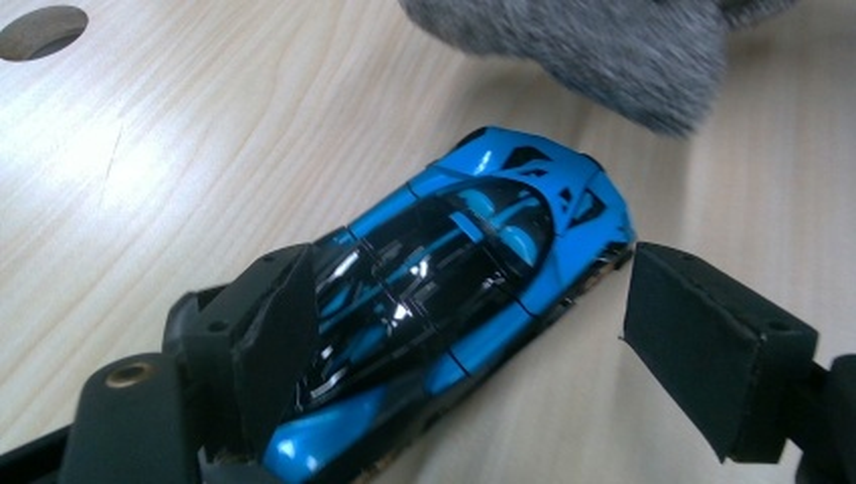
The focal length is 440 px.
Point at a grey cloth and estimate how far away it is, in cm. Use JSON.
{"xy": [630, 51], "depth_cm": 13.0}
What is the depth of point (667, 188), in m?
0.170
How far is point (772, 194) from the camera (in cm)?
16.6
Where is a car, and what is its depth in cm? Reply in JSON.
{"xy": [453, 271], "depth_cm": 11.9}
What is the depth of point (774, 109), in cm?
18.7
